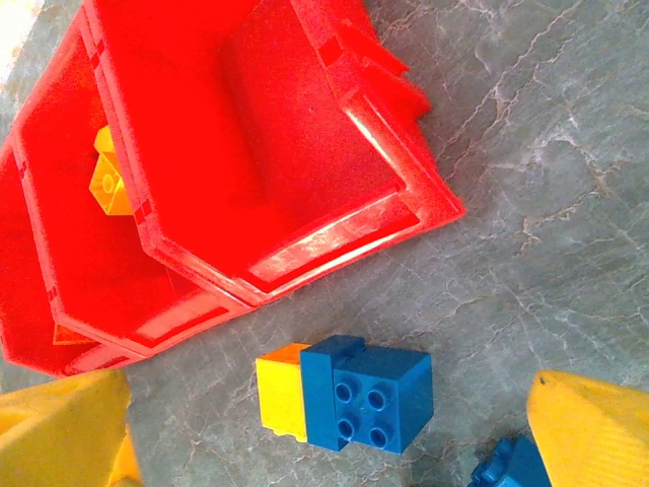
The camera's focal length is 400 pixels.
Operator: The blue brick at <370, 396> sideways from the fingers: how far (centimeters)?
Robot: right: 1.7
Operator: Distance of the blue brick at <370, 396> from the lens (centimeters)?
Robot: 16.5
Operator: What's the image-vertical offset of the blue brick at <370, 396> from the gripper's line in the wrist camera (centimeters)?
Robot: down: 5.8
